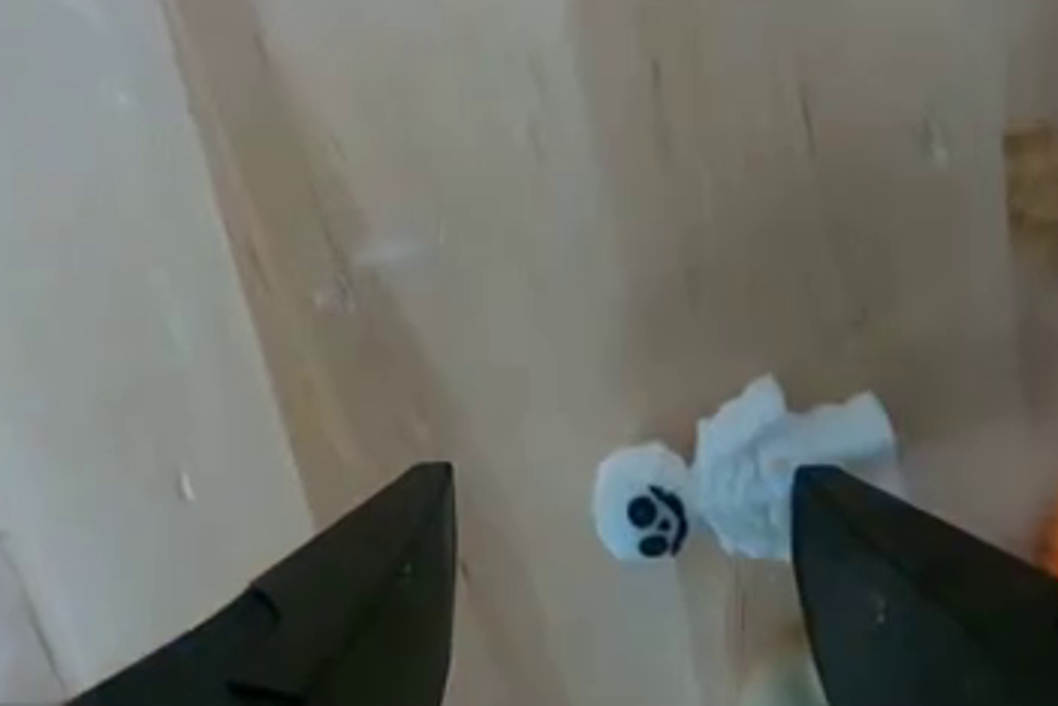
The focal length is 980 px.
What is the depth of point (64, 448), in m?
0.132
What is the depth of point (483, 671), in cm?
13.4
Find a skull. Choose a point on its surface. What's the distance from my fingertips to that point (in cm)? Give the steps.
Where the fingertips would meet: pixel (629, 508), depth ≈ 11.0 cm
Skull: pixel (640, 514), depth ≈ 12.3 cm
Forward = object depth - fingertip depth = 12.3 - 11.0 = 1.3 cm
Right of the fingertips ≈ 0.3 cm
Down from the fingertips ≈ 0.3 cm
Distance = sqrt(forward^2 + right^2 + down^2) = sqrt(1.3^2 + 0.3^2 + 0.3^2) = 1.4 cm
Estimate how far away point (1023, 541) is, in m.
0.119
